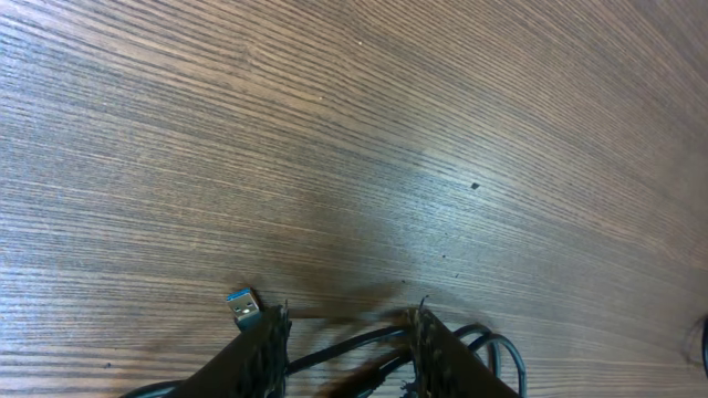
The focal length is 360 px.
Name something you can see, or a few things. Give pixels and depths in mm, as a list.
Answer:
- blue USB plug (245, 307): 181 mm

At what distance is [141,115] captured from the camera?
14.3 centimetres

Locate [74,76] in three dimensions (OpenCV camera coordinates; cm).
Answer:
(-10.4, -4.6, 13.1)

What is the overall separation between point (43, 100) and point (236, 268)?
10.0cm

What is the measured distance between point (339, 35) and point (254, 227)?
99 millimetres

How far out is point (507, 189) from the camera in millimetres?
238

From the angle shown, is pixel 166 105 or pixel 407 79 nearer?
pixel 166 105

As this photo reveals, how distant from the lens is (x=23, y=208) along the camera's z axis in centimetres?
13.5

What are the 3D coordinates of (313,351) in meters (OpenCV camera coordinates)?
(-0.024, 0.087, 0.206)

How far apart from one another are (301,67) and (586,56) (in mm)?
198

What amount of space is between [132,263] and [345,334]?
0.394 feet

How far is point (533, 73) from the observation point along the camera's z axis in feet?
0.729

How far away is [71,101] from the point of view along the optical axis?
0.435 feet

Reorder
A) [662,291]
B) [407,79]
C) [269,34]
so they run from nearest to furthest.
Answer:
[269,34] < [407,79] < [662,291]

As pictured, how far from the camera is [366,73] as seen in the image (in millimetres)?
178

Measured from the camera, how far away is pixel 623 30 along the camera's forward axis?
24.6cm

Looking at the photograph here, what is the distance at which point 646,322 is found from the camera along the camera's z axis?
1.223 feet

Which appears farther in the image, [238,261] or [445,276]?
[445,276]
